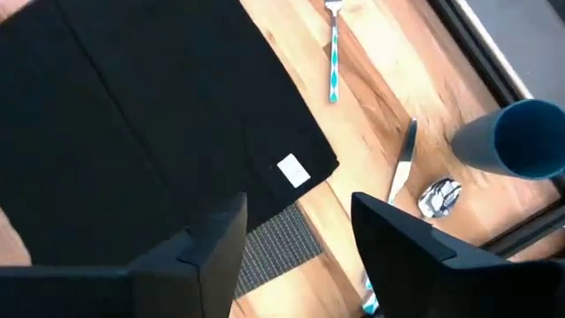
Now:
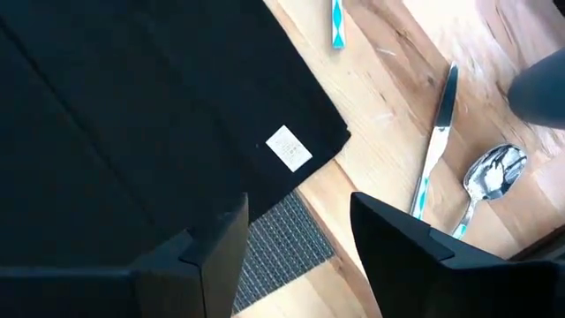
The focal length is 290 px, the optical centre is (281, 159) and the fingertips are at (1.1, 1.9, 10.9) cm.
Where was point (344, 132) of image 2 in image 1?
[334, 161]
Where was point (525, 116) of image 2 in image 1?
[463, 158]
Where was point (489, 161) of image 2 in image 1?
[433, 189]
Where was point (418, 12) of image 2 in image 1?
[391, 81]
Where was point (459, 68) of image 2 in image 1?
[418, 122]
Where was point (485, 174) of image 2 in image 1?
[431, 199]
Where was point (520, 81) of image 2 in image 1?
[460, 134]
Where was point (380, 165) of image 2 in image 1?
[359, 187]
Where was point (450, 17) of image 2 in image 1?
[413, 86]
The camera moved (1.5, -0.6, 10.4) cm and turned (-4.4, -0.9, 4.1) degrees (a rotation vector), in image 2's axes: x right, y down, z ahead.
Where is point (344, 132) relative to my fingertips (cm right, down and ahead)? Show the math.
Same point in image 1: (334, 161)
Lens distortion: small
Without the rotation = (334, 161) rotated by (4.4, 0.9, -4.1) degrees = (338, 135)
Parallax in x = 338 - 344 = -6 px, too small to triangulate
Depth by eye ~ 28.3 cm
Right of the camera = (x - centre x) * depth / focal length = (344 - 281) * 28.3 / 290 = 6.1 cm
Down from the camera = (y - centre y) * depth / focal length = (132 - 159) * 28.3 / 290 = -2.6 cm
Offset = (right, down, depth) - fingertips = (6.1, -2.6, 28.3) - (1.1, 1.9, 10.9) = (5.0, -4.5, 17.4) cm
If I closed now, would that point be between the fingertips? no
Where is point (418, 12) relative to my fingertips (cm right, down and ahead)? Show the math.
Same point in image 1: (391, 81)
Lens distortion: small
Without the rotation = (391, 81) rotated by (4.4, 0.9, -4.1) degrees = (392, 48)
Parallax in y = 48 - 12 = 36 px
Pixels from centre = 48 - 159 = -111 px
Depth = (focal length * move down - pixels from centre * move ahead) / parallax = (290 * (-0.6) - (-111) * 10.4) / 36 = (-174 - (-1154.4)) / 36 = 980.4 / 36 = 27.2 cm
Right of the camera ~ 13.1 cm
Down from the camera ~ -14.0 cm
Offset = (right, down, depth) - fingertips = (13.1, -14.0, 27.2) - (1.1, 1.9, 10.9) = (12.0, -15.9, 16.3) cm
If I closed now, would that point be between the fingertips? no
